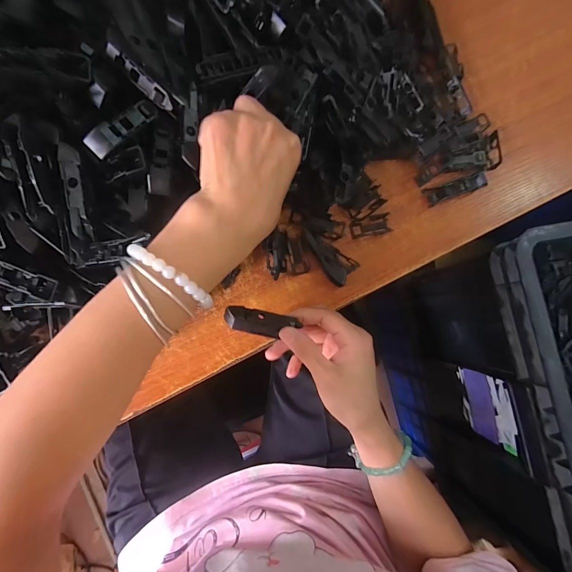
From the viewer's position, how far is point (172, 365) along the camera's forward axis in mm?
304

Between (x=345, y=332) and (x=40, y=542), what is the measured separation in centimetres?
22.2

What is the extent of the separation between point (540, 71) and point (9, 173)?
1.707 ft

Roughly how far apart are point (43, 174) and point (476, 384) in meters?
0.530

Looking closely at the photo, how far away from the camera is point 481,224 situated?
337mm

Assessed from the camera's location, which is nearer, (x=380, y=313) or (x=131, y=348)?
(x=131, y=348)

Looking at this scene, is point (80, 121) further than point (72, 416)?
Yes

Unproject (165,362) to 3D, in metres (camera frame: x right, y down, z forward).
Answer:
(-0.115, 0.072, 0.304)

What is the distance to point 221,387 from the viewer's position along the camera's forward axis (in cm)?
51.5

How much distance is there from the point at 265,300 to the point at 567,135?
381 millimetres

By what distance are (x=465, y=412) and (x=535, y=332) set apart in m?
0.217

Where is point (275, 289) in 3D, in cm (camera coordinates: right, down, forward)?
(-1.1, 0.3, 32.2)

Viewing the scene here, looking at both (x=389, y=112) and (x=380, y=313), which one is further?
(x=380, y=313)

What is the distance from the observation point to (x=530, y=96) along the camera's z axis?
35.5cm

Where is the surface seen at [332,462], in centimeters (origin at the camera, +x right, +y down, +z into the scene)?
(5.5, 21.1, 38.4)

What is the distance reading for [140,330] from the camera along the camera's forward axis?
181 mm

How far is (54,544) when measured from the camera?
16.4cm

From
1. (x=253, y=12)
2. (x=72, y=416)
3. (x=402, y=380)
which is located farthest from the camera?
(x=402, y=380)

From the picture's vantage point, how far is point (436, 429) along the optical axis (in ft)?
1.854

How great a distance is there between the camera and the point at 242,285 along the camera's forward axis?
1.048ft

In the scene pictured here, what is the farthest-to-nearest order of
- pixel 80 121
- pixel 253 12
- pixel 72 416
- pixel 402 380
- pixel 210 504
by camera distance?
pixel 402 380 > pixel 210 504 > pixel 253 12 > pixel 80 121 > pixel 72 416

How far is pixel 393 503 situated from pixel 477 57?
1.614ft

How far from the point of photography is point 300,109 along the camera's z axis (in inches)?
10.65
